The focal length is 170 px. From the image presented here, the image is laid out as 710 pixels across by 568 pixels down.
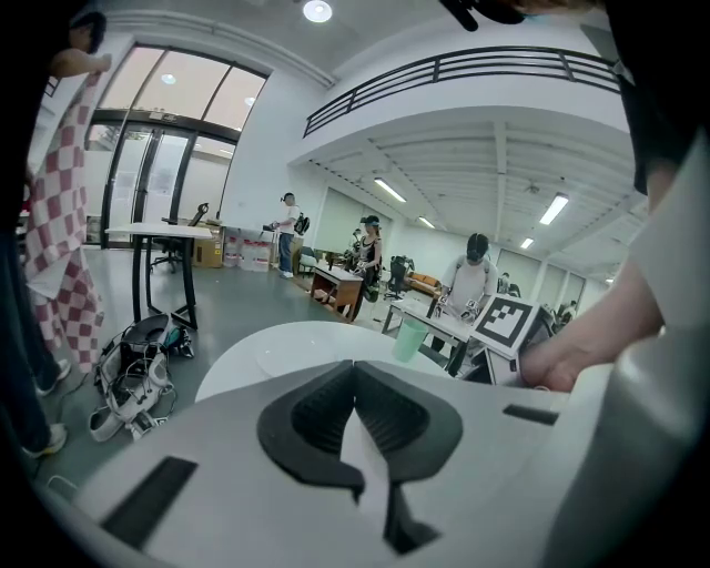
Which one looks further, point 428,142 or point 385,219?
point 385,219

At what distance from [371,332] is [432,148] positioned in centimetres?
286.2

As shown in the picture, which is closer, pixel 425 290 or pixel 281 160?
pixel 281 160

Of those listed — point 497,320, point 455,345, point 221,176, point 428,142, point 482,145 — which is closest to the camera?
point 497,320

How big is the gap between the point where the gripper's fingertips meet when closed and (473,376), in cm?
14.1

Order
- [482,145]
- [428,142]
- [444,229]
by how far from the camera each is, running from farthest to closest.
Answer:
[444,229], [428,142], [482,145]

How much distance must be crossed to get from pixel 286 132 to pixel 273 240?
8.330 ft

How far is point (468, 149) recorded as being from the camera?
66.31 inches

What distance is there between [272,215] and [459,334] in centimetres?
402.1

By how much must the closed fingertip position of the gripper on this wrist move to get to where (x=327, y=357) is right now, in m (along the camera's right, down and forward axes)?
(-0.063, 0.107, 0.219)

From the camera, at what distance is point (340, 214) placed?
188.62 inches

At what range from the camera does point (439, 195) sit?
3.551 m

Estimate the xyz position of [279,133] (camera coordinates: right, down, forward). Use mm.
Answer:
(-1663, -3277, 2806)

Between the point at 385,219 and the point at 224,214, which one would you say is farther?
the point at 385,219

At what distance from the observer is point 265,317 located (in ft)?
5.178

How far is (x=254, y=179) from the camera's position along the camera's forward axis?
9.595ft

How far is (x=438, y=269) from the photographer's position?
535.8cm

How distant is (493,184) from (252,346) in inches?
146.84

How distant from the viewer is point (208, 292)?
1.620 meters

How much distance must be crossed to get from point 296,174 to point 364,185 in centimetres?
195.3

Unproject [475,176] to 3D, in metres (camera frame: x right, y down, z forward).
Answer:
(2.093, -1.805, 2.239)

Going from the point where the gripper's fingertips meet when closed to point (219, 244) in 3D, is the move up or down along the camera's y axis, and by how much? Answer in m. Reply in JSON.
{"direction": "up", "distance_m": 0.680}

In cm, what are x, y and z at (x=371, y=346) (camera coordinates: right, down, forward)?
(4.4, 17.2, 42.1)

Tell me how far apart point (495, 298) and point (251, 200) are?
4115 mm

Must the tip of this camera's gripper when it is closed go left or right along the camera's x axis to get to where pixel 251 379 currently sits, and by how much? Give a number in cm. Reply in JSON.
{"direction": "left", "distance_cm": 16.9}

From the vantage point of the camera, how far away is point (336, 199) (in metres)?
4.537

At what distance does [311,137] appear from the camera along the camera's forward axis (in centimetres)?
261.7
